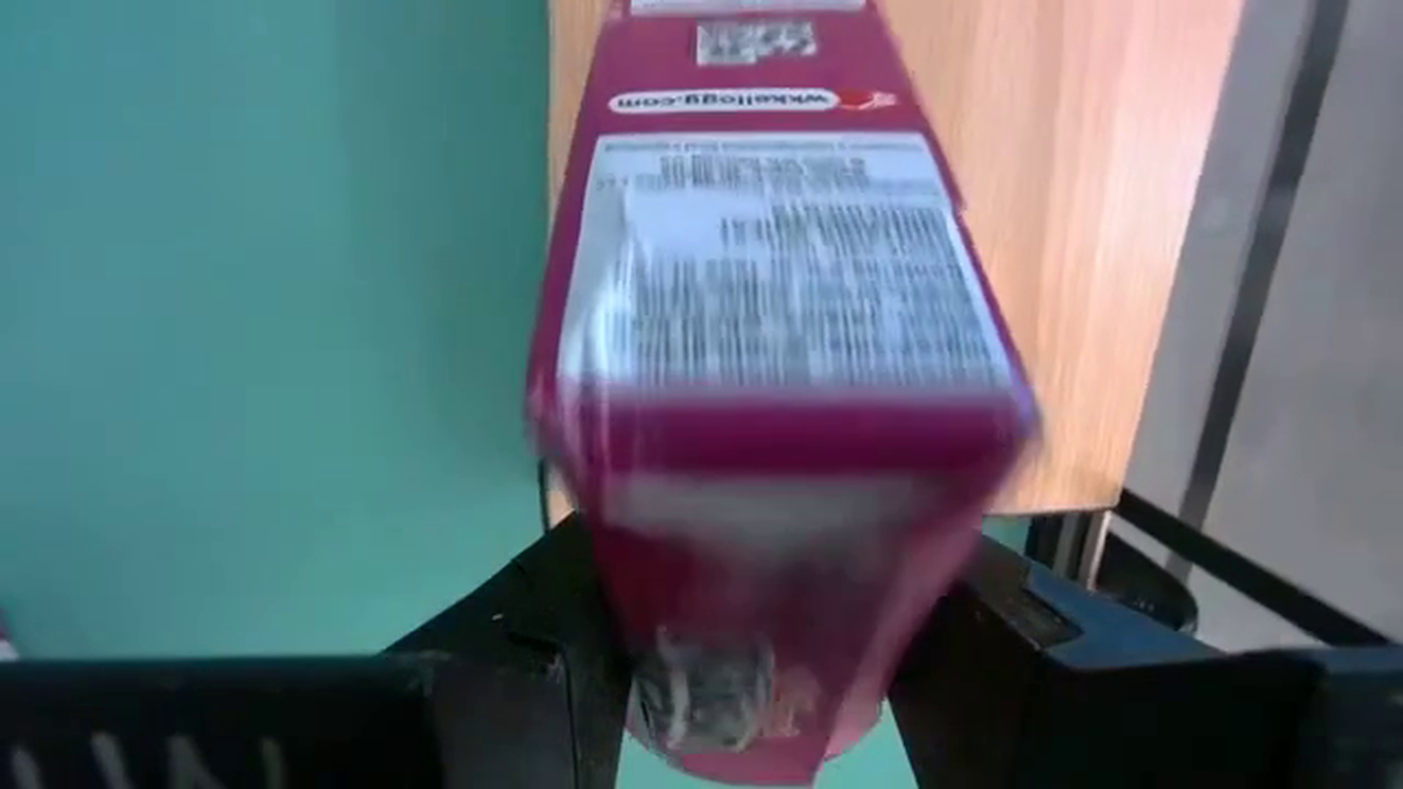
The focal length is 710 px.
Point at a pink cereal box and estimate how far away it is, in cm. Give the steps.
Pixel: (781, 329)
Edges: (540, 449), (995, 303)
Span in pixels = √((995 - 540)² + (449 - 303)²) = 478 px
Real span ≈ 4.1 cm
Distance from the camera = focal length × real span / span in pixels = 710 × 4.1 / 478 = 6.1 cm
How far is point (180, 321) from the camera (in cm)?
20.4
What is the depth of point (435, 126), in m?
0.207
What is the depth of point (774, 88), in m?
0.087
